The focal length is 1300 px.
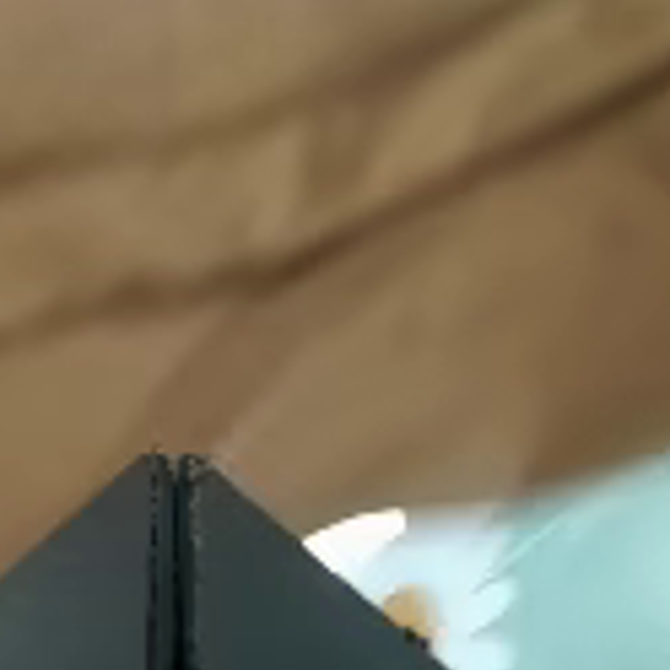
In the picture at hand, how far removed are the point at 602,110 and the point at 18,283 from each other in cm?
24.0

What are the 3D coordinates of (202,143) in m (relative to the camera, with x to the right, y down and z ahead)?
(-0.034, -0.050, 0.334)

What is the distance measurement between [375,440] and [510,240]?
0.084 meters

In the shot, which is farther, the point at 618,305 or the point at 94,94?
the point at 618,305

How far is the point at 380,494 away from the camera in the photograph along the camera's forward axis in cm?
40.4

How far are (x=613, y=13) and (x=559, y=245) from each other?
8.3 centimetres

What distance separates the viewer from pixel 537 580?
0.470 meters

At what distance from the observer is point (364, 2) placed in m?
0.371

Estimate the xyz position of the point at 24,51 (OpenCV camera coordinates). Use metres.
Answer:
(-0.071, -0.065, 0.292)

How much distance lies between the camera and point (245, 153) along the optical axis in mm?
346

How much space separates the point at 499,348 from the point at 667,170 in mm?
110

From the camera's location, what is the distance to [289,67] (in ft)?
1.159

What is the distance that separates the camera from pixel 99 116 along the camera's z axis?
1.017ft

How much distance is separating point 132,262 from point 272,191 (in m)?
0.051

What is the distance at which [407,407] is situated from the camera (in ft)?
1.341

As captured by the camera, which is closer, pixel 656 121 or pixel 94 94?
pixel 94 94

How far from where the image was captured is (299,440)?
376mm

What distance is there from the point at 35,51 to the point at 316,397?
0.135 metres

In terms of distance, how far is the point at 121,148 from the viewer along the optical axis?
31.6 centimetres

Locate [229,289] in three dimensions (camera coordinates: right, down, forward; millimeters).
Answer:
(-28, -12, 348)

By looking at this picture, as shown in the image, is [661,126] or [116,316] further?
[661,126]
